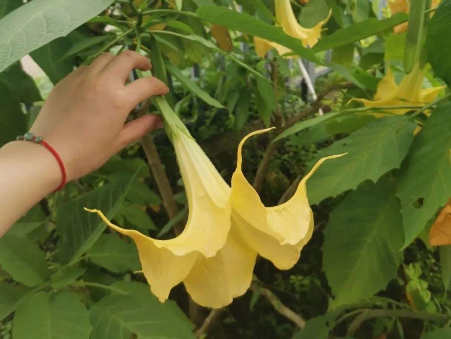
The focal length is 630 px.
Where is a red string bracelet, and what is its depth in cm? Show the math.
Position in the image: (50, 150)
Opposite edges: (28, 132), (67, 180)
Span in the image = sqrt((67 - 28)**2 + (180 - 132)**2) = 62 px
Physical span ~ 5.7 cm
Distance from the camera = focal length * physical span / span in the image = 630 * 5.7 / 62 = 57.9 cm
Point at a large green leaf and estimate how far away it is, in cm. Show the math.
Position in the image: (362, 242)
Opposite edges: (347, 303), (381, 180)
Span in the image = sqrt((381 - 347)**2 + (303 - 180)**2) = 128 px
Physical span ~ 14.3 cm
Distance from the camera = focal length * physical span / span in the image = 630 * 14.3 / 128 = 70.4 cm
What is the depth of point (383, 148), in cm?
65.7
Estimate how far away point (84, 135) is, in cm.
58.2
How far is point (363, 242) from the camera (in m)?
0.707
